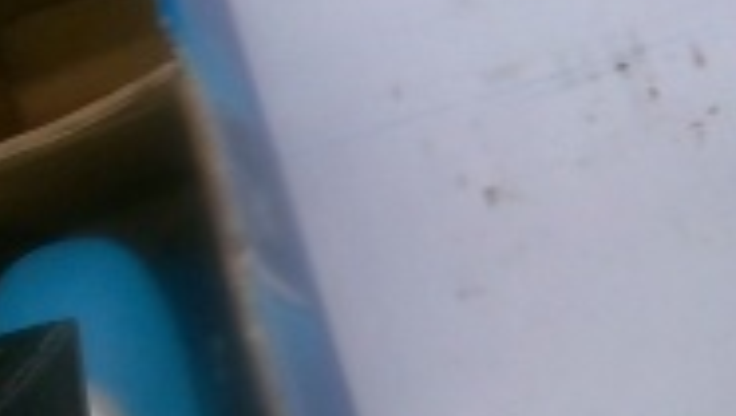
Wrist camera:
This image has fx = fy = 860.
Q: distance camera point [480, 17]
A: 36.9 cm
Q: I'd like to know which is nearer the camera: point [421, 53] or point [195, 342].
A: point [195, 342]
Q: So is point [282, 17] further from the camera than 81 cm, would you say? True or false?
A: false
